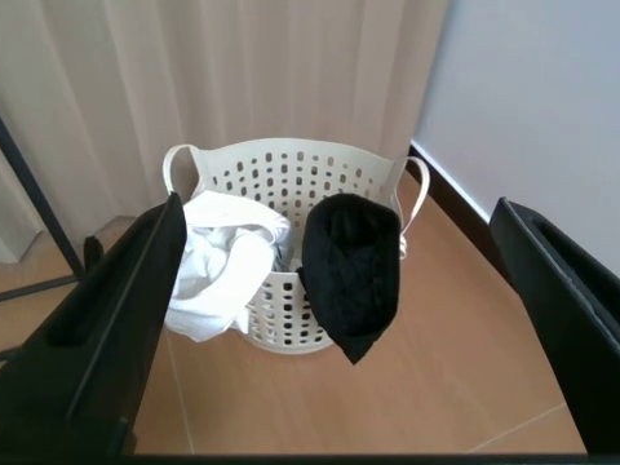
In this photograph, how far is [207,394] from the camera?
85.5cm

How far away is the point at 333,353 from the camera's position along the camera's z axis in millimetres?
929

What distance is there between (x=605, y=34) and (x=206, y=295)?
0.800 metres

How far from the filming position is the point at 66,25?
0.783m

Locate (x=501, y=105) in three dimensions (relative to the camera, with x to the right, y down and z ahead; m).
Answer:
(0.448, -0.296, 0.977)

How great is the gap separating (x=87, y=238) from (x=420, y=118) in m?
0.995

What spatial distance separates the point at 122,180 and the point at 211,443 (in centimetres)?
65.8

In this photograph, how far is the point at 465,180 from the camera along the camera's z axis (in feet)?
3.828

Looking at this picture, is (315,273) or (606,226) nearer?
(315,273)

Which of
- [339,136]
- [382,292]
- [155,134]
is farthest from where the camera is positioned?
[339,136]

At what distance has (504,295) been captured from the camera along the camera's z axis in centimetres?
107.3

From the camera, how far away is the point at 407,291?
41.51 inches

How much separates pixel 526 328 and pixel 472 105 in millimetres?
567

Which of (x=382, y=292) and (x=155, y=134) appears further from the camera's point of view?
(x=155, y=134)

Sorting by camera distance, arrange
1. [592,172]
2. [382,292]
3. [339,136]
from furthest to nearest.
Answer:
[339,136]
[592,172]
[382,292]

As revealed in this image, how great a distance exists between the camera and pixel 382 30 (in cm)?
102.1

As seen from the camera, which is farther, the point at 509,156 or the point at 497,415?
the point at 509,156

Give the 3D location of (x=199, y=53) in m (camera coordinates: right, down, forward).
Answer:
(-0.227, -0.370, 0.872)

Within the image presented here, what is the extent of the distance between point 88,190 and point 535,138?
1.039m

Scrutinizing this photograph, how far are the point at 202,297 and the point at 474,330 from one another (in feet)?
2.225

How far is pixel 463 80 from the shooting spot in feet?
3.511

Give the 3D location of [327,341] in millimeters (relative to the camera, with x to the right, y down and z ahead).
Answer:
(39, 230, 886)

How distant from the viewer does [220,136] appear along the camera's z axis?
1034 millimetres
